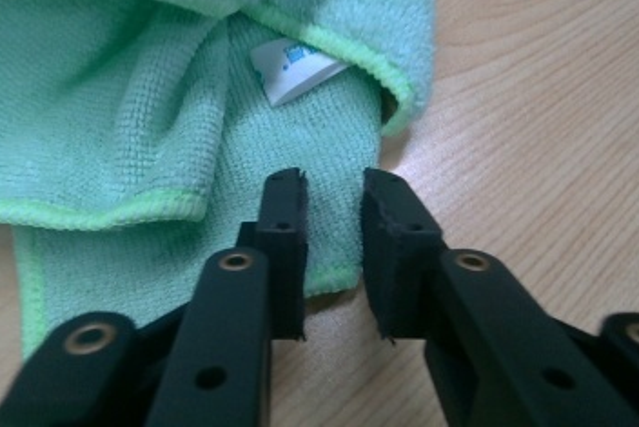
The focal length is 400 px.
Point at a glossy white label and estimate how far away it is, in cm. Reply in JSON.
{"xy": [294, 68], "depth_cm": 11.1}
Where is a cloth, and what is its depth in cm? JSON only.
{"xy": [104, 108], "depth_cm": 10.5}
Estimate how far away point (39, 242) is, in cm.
9.7
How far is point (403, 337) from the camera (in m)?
0.080
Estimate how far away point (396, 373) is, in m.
0.099
